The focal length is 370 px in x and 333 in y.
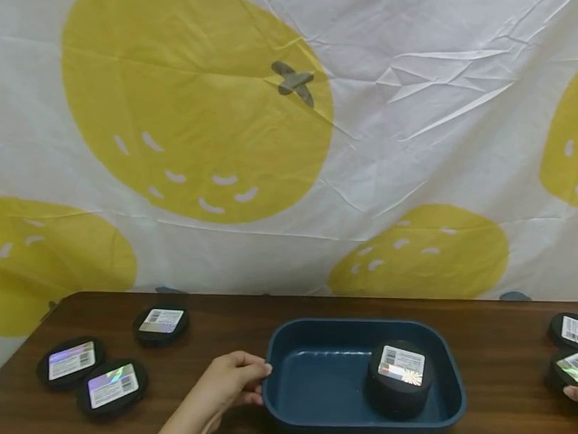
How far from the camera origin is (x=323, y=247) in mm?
565

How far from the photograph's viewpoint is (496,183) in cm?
49.9

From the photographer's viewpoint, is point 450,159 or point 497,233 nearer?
point 450,159

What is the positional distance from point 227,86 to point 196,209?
7.87 inches

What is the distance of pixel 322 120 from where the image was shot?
0.435 meters

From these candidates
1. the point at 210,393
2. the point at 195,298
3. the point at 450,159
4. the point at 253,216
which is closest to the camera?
the point at 210,393

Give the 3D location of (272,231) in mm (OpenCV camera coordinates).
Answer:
(-24, 24, 545)

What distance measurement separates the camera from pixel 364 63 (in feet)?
1.302

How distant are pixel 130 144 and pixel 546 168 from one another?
55.7 cm

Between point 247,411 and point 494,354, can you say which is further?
point 494,354

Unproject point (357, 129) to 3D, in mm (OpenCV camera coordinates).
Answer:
(86, -120, 448)

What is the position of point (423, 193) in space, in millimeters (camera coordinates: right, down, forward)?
(189, -37, 499)

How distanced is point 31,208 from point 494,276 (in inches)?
28.26

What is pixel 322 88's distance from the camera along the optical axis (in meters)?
0.409

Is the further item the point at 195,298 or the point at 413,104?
the point at 195,298

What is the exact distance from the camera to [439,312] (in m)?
0.631

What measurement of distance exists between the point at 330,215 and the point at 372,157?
10.9 cm

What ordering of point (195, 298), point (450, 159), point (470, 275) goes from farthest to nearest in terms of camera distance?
point (195, 298)
point (470, 275)
point (450, 159)

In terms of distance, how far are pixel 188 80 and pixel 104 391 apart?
17.28 inches

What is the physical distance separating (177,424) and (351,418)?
0.639 feet

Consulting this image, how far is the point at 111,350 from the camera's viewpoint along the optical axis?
1.821 feet

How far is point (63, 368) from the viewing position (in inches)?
20.93

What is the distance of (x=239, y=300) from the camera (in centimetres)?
68.5
